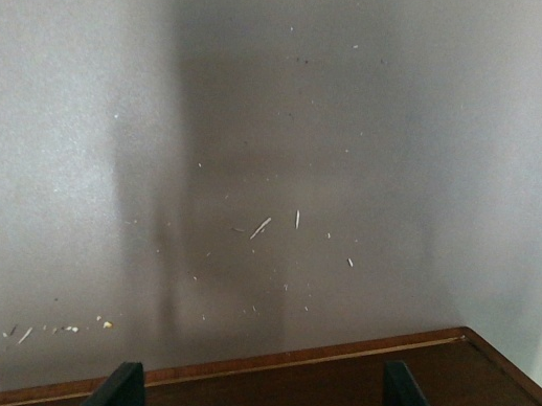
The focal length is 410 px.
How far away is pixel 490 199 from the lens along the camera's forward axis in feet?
0.887

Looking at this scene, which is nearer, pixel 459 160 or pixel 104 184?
pixel 104 184

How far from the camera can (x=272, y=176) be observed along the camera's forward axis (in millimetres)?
234

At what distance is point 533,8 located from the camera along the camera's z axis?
24.0 cm

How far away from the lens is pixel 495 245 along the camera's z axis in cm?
28.2

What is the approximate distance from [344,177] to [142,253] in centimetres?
12.5

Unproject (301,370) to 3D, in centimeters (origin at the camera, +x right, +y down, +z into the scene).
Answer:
(2.0, 10.7, 25.2)

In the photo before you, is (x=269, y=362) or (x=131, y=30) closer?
(x=131, y=30)

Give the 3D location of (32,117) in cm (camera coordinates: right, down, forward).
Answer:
(-11.4, -4.1, 20.1)

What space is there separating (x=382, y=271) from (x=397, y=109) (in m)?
0.106

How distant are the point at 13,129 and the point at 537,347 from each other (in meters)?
0.398

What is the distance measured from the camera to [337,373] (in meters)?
0.251

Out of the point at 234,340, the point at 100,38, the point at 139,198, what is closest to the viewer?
the point at 100,38

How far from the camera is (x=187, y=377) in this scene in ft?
0.808

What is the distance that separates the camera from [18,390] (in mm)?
233

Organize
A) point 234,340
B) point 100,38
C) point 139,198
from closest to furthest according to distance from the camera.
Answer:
point 100,38, point 139,198, point 234,340

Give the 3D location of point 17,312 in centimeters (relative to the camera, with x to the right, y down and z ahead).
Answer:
(-13.8, 6.0, 22.3)

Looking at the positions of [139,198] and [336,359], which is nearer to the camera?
[139,198]

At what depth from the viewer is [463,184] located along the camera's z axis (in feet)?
0.862

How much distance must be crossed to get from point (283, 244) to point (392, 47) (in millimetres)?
129

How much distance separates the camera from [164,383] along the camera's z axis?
24.1 cm

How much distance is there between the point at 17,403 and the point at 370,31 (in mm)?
284

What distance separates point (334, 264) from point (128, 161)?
5.38 inches
